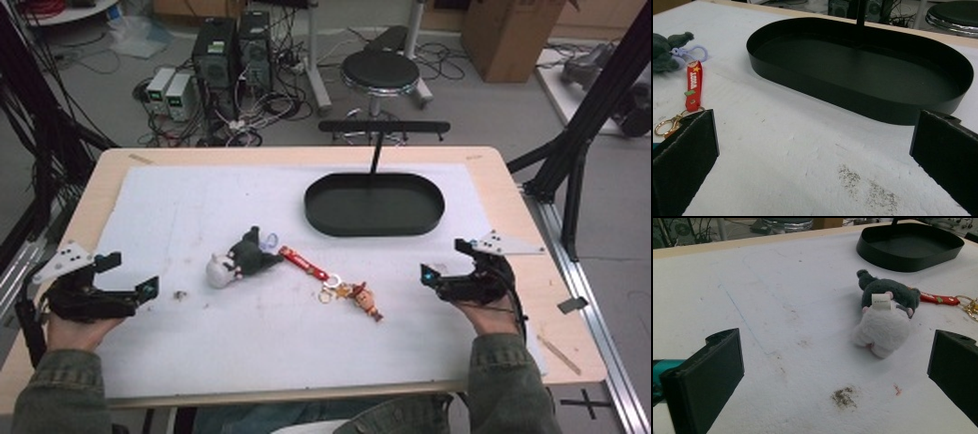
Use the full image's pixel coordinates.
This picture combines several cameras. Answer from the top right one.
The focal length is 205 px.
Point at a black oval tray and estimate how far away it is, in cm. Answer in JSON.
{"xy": [828, 90], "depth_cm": 22.9}
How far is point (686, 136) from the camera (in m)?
0.067
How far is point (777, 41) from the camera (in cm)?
36.6
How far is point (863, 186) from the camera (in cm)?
16.6
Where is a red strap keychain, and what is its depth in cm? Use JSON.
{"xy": [693, 84], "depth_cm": 28.0}
